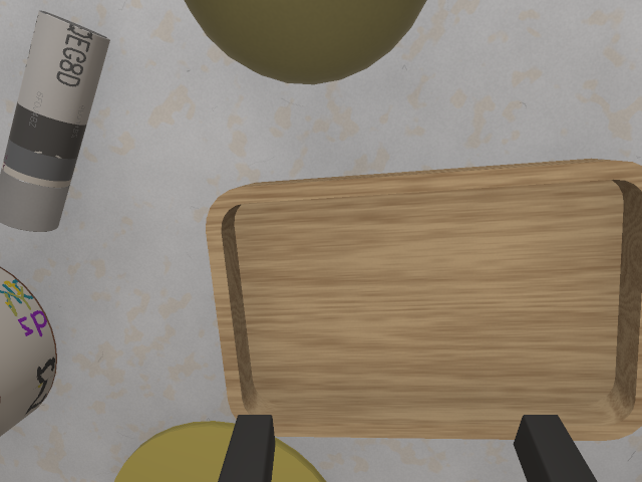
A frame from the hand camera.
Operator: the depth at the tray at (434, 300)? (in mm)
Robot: about 161 millimeters
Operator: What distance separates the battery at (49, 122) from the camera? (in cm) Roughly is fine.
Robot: about 15 centimeters
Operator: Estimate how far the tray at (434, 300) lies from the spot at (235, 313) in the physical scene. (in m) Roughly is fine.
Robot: about 0.07 meters
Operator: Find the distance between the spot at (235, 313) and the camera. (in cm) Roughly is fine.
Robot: about 16 centimeters
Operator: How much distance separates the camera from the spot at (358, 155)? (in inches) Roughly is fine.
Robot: about 6 inches
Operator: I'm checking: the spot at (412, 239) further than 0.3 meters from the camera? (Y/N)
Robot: N
